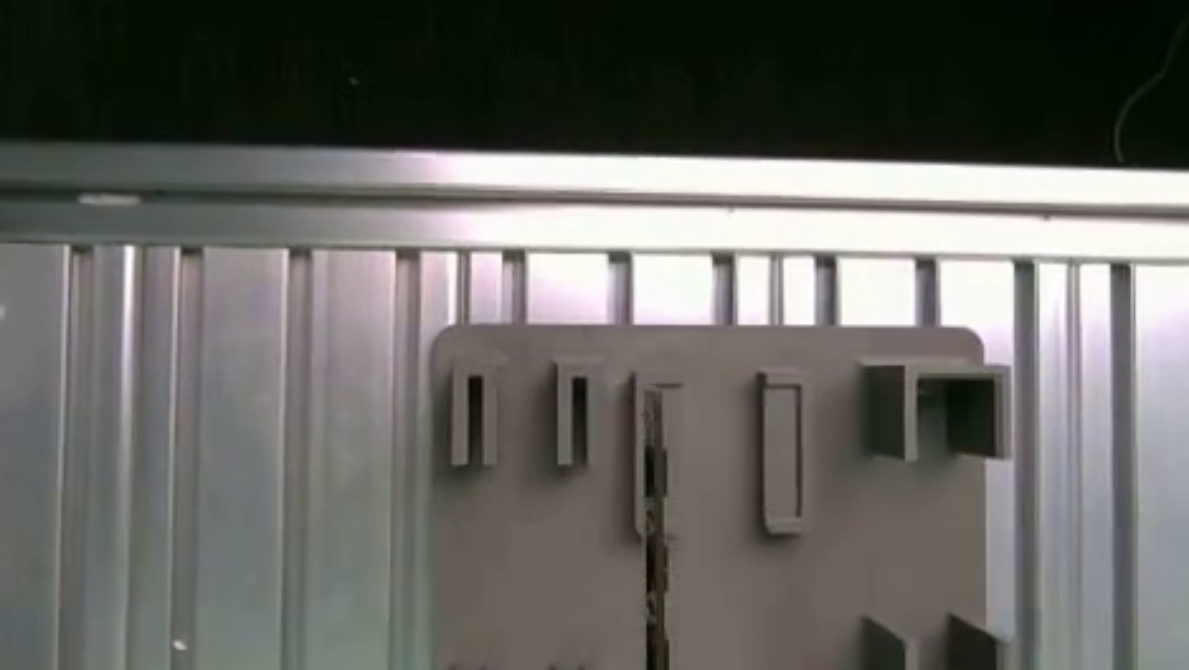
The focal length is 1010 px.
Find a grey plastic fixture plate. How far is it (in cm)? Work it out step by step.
Location: (827, 450)
Edge pixels: (434, 588), (984, 588)
Size in pixels = 984 − 434 = 550 px
Physical size ≈ 20.6 cm
Distance from the camera = focal length × physical size / size in pixels = 1010 × 20.6 / 550 = 37.8 cm
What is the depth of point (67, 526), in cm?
36.2
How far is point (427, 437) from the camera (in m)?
0.371
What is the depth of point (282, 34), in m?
1.162
